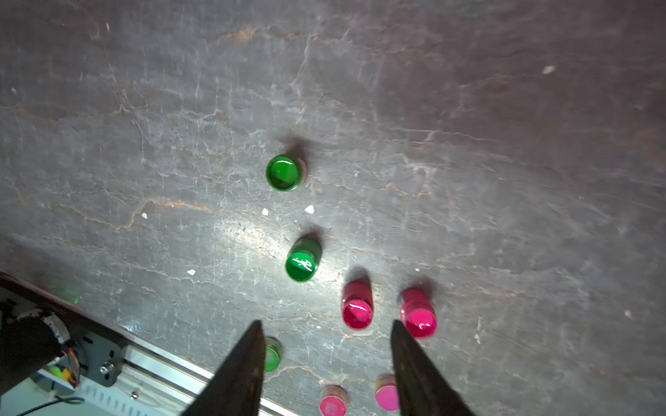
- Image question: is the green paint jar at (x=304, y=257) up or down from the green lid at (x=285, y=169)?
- Down
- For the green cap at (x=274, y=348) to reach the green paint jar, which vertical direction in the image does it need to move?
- Up
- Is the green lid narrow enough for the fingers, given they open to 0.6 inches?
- No
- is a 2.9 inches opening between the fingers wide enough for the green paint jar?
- Yes
